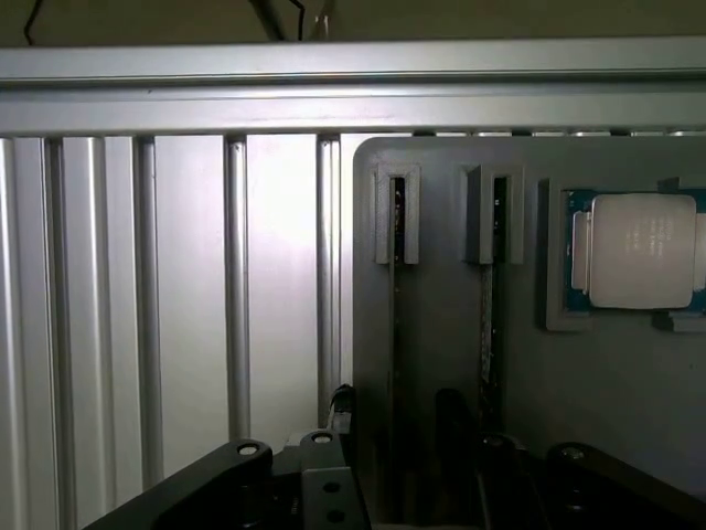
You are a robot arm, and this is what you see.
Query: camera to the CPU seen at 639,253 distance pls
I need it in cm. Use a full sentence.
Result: The depth at the CPU seen at 639,253 is 16 cm.
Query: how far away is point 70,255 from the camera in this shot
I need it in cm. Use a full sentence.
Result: Point 70,255 lies at roughly 19 cm from the camera.
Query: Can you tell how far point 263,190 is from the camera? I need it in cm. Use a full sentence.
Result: From where the picture was taken, point 263,190 is about 18 cm away.
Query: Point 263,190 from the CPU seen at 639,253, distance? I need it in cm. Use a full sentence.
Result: Taking depth into account, point 263,190 and the CPU seen at 639,253 are 15 cm apart.
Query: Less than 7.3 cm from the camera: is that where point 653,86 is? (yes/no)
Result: no
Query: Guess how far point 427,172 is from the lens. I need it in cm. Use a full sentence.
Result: Measured from the camera, point 427,172 is 17 cm away.
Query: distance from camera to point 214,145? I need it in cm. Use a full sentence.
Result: From where the picture was taken, point 214,145 is about 18 cm away.
